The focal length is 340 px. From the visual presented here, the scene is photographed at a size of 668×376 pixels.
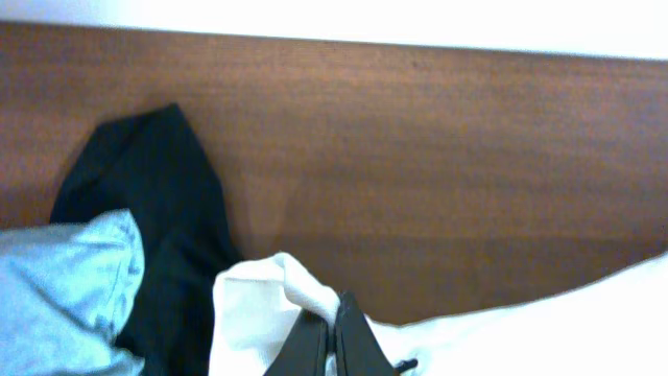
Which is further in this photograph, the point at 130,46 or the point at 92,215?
the point at 130,46

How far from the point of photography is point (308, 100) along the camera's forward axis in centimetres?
25.2

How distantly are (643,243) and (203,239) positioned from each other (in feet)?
1.072

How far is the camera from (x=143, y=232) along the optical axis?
0.215 metres

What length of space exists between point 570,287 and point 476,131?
0.448 ft

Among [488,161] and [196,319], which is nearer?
[196,319]

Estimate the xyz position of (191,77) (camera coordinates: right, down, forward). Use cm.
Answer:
(-10.6, -8.1, 24.8)

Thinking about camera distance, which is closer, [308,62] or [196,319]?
[196,319]

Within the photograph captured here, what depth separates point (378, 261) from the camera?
0.243m

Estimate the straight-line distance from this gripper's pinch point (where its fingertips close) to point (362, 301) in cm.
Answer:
15.2

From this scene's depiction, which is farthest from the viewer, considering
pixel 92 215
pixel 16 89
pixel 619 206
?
pixel 619 206

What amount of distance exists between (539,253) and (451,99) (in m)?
0.133

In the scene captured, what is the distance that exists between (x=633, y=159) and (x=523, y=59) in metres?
0.118

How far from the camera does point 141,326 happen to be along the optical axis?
20.6cm

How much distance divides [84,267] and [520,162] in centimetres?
29.9

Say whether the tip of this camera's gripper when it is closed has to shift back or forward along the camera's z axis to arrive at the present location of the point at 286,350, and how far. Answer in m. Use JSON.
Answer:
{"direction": "back", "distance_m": 0.032}

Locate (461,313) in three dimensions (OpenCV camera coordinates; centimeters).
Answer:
(9.1, 9.0, 24.3)

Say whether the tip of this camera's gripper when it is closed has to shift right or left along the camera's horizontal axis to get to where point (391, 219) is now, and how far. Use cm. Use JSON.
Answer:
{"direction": "right", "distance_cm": 4.2}

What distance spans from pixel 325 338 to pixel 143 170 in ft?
0.655

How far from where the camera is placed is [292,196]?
0.244 metres

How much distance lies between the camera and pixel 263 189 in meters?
0.243

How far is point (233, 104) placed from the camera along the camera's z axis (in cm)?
24.8

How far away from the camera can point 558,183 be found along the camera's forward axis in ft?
0.852

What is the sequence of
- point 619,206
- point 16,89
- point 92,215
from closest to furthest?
point 92,215, point 16,89, point 619,206

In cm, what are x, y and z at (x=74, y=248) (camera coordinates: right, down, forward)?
(-14.5, 3.3, 18.7)

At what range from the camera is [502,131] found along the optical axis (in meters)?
0.261

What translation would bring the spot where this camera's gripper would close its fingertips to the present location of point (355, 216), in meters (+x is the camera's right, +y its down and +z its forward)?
(0.016, -0.013, 0.150)
